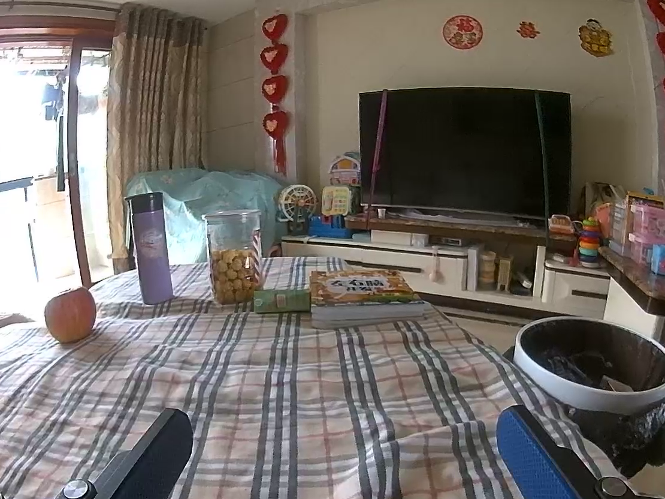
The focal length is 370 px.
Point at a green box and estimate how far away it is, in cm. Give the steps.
Pixel: (281, 301)
Endpoints: (252, 301), (309, 299)
Size in pixels = √((309 − 252)² + (301 − 299)²) = 57 px
Real size ≈ 8.6 cm
Distance = focal length × real size ÷ size in pixels = 370 × 8.6 ÷ 57 = 55.8 cm
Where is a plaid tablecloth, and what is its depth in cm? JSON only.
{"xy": [280, 403], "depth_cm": 32.9}
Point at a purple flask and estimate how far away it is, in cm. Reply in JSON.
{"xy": [150, 249], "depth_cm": 57.9}
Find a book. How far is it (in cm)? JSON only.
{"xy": [368, 296], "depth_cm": 54.1}
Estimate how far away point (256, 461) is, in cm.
26.0
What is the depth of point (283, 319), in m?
0.53
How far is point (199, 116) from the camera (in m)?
2.67
